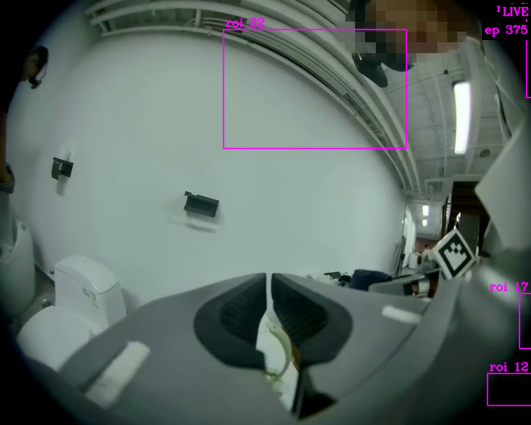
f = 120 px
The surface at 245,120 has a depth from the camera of seventy centimetres.
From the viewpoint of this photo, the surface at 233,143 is sixty-eight centimetres away.
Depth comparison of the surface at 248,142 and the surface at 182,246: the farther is the surface at 248,142.
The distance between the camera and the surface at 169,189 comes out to fifty-seven centimetres.
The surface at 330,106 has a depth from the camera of one hundred two centimetres.
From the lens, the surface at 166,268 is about fifty-seven centimetres away.
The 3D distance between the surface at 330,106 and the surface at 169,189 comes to one hundred sixty-three centimetres.
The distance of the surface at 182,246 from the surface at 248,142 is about seventy-three centimetres.
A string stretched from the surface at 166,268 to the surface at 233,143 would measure eighty-five centimetres.
